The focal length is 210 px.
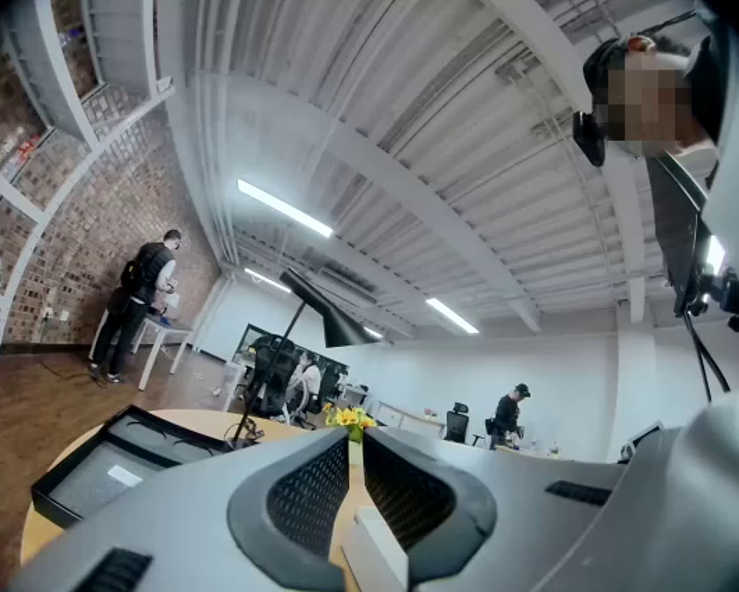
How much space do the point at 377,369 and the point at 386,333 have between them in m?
0.985

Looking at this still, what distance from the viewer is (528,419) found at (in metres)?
2.391

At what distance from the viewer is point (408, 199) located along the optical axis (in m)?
1.946

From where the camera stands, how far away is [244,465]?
54 millimetres

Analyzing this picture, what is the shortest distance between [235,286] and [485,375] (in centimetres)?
597.5

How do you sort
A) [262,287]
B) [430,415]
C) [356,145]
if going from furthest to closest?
[262,287] > [430,415] > [356,145]

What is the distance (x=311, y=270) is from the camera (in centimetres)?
444.9

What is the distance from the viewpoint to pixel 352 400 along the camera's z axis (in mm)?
4831

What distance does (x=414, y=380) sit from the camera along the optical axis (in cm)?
469.6

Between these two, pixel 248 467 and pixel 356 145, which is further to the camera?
pixel 356 145

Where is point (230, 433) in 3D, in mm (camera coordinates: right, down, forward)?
(-374, 363, 430)

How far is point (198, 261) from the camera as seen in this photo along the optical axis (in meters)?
3.550

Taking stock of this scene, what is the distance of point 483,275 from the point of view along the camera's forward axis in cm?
255.0

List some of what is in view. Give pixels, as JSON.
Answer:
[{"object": "tray", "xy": [113, 467]}]

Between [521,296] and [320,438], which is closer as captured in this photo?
[320,438]

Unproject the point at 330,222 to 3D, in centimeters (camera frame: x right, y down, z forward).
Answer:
(-57.3, -110.6, 305.1)

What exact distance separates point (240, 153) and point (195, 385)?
323.2cm

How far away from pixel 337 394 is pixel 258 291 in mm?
3294
